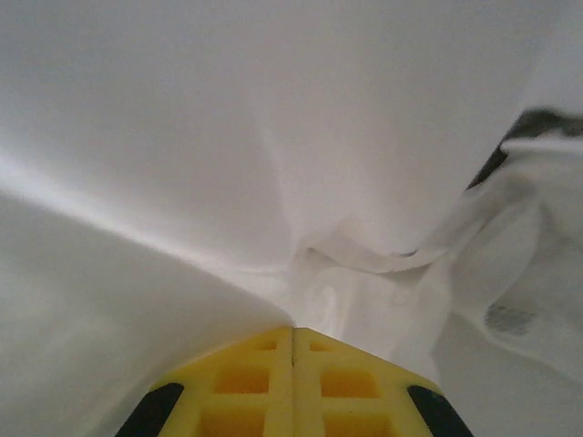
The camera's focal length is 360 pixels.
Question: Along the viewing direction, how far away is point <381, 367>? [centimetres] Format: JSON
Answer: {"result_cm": 7.1}

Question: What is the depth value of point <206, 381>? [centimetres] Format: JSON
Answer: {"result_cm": 6.6}

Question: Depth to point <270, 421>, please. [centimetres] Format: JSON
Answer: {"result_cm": 5.5}

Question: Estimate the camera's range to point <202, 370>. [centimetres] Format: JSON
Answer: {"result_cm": 6.9}

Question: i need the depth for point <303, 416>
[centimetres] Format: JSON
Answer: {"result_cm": 5.6}

